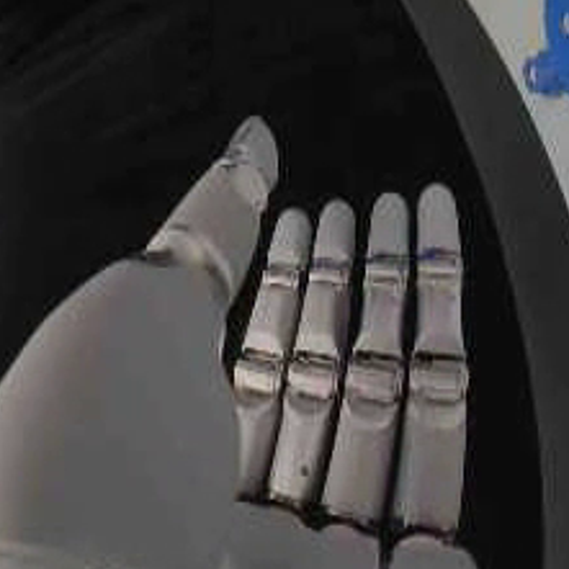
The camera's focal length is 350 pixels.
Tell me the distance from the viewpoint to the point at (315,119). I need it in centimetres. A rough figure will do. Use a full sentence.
The estimated depth of the point at (315,119) from the camera is 76 centimetres.
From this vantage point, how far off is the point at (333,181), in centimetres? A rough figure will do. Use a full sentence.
From where the picture was taken, the point at (333,181) is about 72 centimetres away.
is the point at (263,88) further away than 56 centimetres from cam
Yes.
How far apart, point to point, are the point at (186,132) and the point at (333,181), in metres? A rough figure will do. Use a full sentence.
From the point at (186,132) to the point at (333,181) it is 0.39 metres.
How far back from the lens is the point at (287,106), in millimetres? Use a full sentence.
The point at (287,106) sits 787 millimetres from the camera.
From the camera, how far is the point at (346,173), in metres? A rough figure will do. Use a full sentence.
The depth of the point at (346,173) is 0.72 metres.
